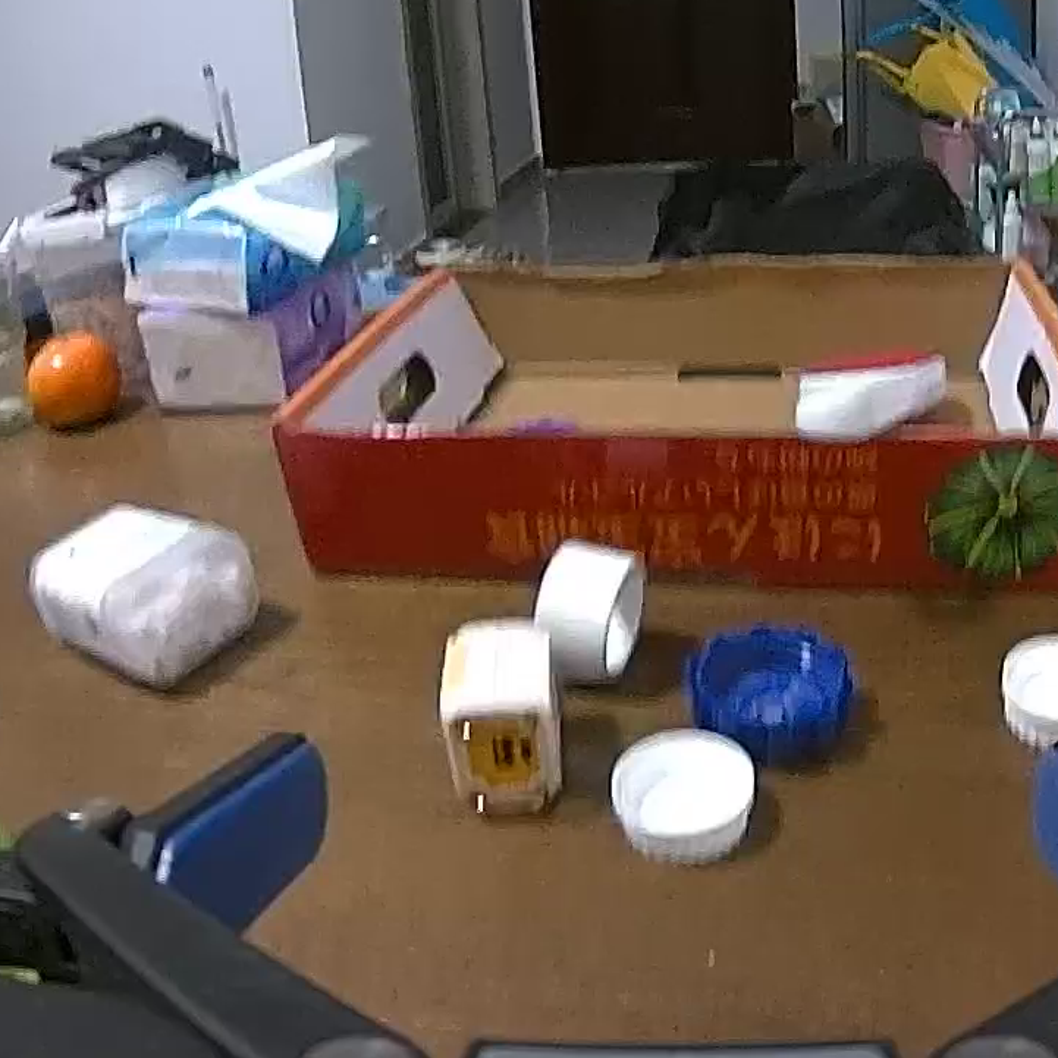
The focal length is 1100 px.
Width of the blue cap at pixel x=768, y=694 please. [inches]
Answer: Probably around 2.2 in.
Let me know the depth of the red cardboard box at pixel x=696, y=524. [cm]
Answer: 41.5 cm from the camera.
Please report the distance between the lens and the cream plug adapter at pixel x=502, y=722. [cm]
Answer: 31.3 cm, roughly.
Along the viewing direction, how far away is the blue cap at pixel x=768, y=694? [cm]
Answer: It's about 35.0 cm away.
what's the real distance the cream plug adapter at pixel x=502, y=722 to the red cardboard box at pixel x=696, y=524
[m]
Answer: Somewhere around 0.129 m.
